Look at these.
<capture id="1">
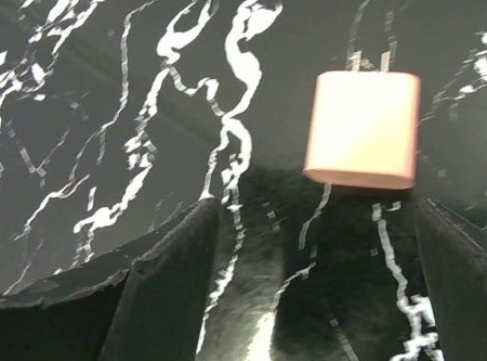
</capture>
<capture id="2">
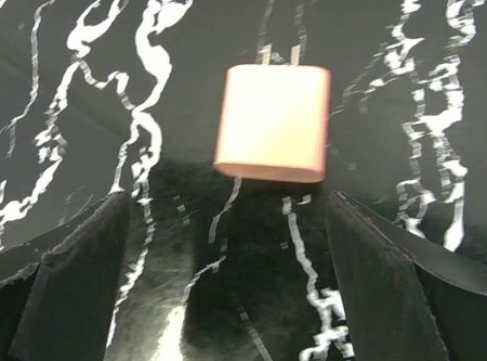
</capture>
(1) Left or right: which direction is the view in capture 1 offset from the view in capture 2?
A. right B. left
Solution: B. left
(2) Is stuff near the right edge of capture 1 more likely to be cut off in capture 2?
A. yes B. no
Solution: B. no
